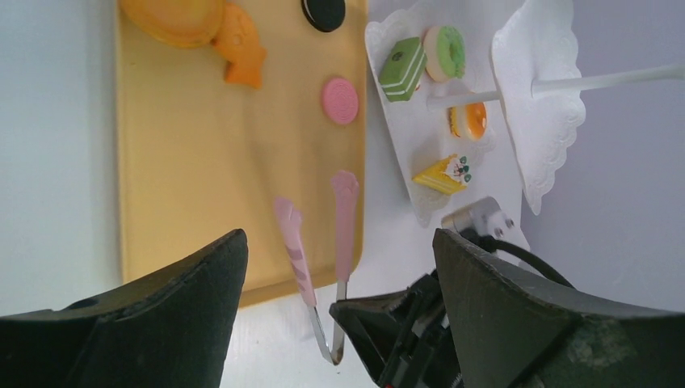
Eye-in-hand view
1. In standard image coordinates, where y grows downward, which of the black round at (324,20) or the pink round at (338,96) has the larger y value?
The pink round
2. With y pointing up, when moving the mouse from the black round at (324,20) to the pink round at (338,96), is the vertical offset positive or negative?
Negative
